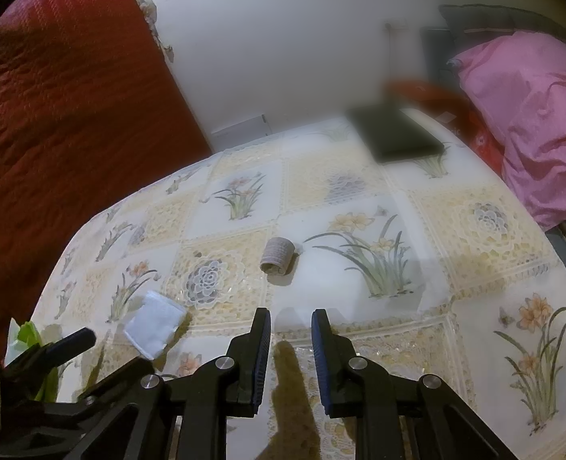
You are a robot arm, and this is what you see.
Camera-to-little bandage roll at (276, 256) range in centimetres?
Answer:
16.3
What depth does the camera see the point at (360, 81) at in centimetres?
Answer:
126.9
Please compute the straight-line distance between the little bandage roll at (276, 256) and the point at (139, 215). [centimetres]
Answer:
27.2
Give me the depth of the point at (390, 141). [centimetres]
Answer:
22.8
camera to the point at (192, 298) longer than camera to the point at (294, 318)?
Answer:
Yes
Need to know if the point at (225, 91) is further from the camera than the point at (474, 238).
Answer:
Yes
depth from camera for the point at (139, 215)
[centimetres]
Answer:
32.8
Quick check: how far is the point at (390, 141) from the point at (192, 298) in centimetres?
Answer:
23.6
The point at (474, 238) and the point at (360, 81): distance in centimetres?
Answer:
150.4
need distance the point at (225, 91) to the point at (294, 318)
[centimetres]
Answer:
165.0
